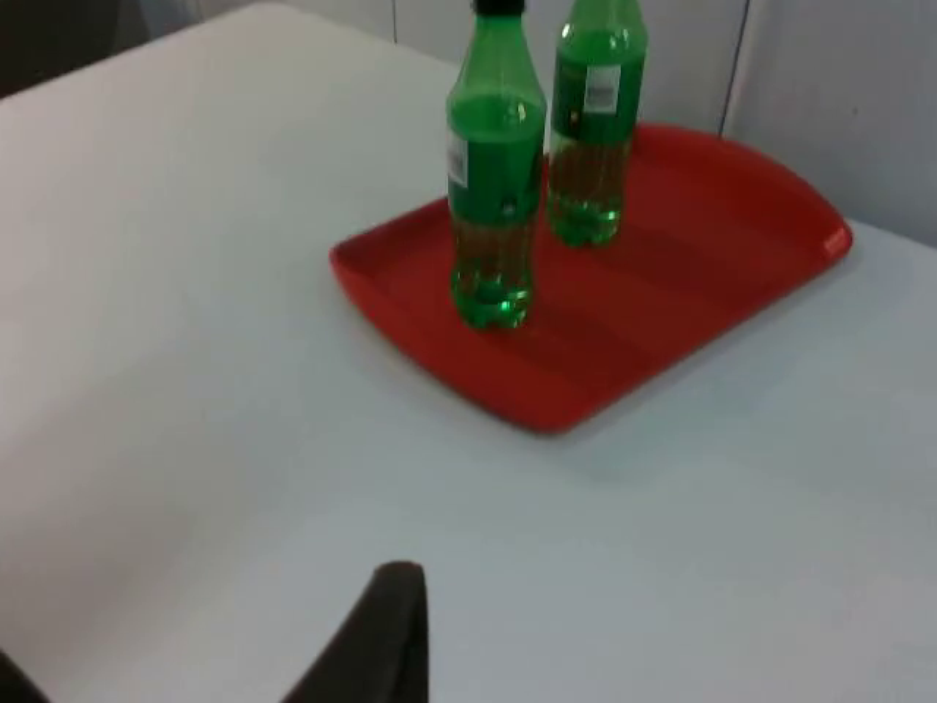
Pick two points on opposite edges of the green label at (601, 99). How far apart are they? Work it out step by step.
Physical span ≈ 6.0 cm
Edge pixels: (554, 99), (639, 99)
Span in pixels = 639 − 554 = 85 px
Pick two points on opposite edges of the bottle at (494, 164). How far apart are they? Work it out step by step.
Physical span ≈ 5.9 cm
Edge pixels: (448, 164), (542, 164)
Span in pixels = 542 − 448 = 94 px
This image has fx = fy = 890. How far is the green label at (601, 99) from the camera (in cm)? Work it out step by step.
Depth = focal length × physical span / span in pixels = 890 × 6.0 / 85 = 62.8 cm
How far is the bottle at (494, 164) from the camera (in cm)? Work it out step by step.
Depth = focal length × physical span / span in pixels = 890 × 5.9 / 94 = 55.9 cm
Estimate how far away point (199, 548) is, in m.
0.51
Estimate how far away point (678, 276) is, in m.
0.69
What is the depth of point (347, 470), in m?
0.55
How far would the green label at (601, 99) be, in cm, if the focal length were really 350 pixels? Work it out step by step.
Depth = focal length × physical span / span in pixels = 350 × 6.0 / 85 = 24.7 cm
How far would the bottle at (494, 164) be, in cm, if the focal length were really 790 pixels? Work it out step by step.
Depth = focal length × physical span / span in pixels = 790 × 5.9 / 94 = 49.6 cm
